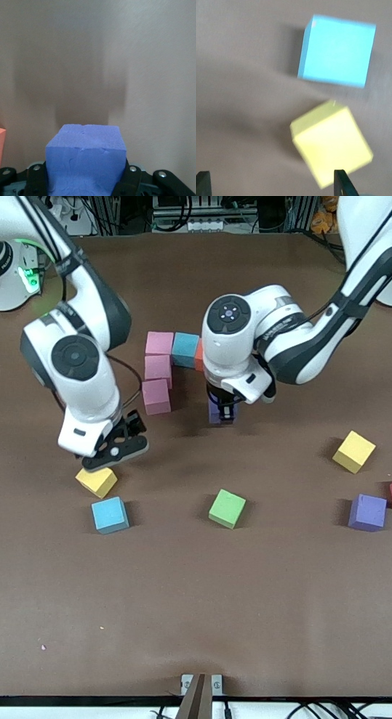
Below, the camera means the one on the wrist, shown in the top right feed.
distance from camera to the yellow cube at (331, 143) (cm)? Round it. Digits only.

20

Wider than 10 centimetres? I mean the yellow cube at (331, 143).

no

